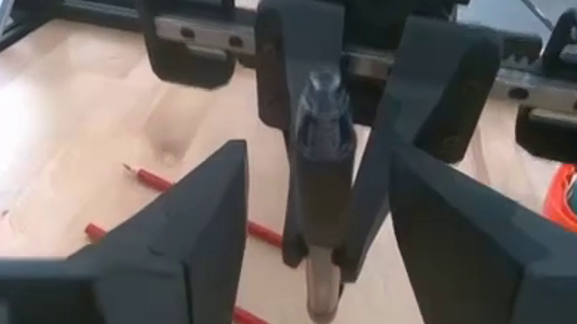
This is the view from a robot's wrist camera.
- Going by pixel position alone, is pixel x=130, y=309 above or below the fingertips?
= below
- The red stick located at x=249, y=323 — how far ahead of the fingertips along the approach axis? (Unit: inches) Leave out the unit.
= 4.2
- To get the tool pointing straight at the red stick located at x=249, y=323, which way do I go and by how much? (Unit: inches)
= left 0.8 and down 6.0
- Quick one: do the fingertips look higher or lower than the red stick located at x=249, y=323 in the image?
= higher
